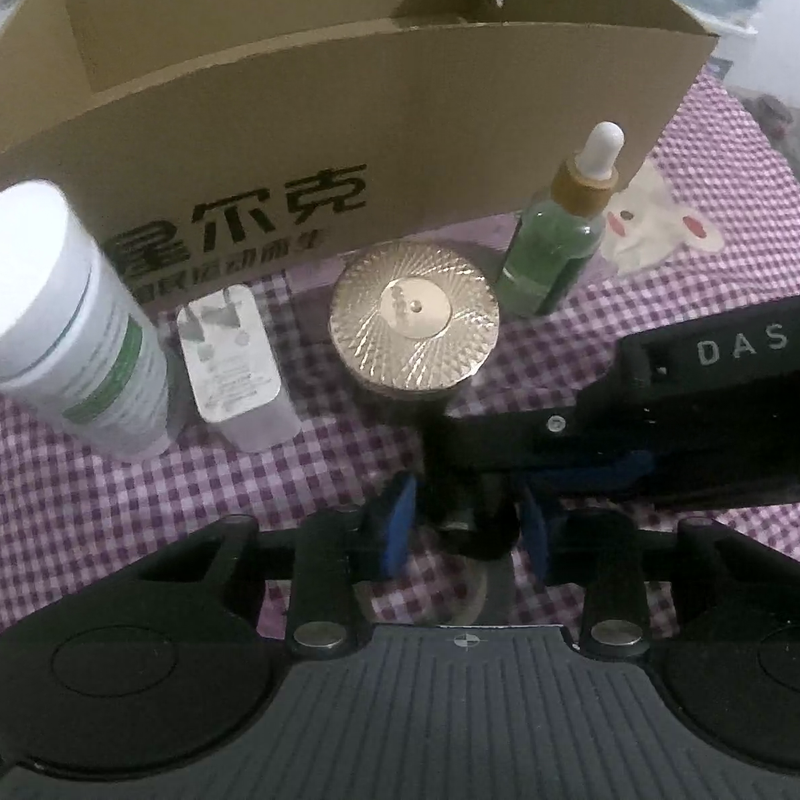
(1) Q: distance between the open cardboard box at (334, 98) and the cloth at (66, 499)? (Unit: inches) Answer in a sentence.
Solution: The direct distance between the open cardboard box at (334, 98) and the cloth at (66, 499) works out to 6.9 in.
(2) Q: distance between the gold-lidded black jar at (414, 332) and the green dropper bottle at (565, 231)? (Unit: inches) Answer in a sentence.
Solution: The direct distance between the gold-lidded black jar at (414, 332) and the green dropper bottle at (565, 231) works out to 2.4 in.
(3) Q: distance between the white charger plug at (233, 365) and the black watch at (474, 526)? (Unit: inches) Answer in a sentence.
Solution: The direct distance between the white charger plug at (233, 365) and the black watch at (474, 526) works out to 3.3 in.
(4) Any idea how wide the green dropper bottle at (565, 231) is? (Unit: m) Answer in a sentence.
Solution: The green dropper bottle at (565, 231) has a width of 0.028 m.
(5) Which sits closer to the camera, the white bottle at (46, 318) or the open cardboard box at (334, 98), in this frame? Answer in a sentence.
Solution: The nearer to the camera, of the white bottle at (46, 318) and the open cardboard box at (334, 98), is the white bottle.
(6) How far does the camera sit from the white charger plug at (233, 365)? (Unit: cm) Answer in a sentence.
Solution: From the viewpoint of this photo, the white charger plug at (233, 365) is 13.5 cm away.
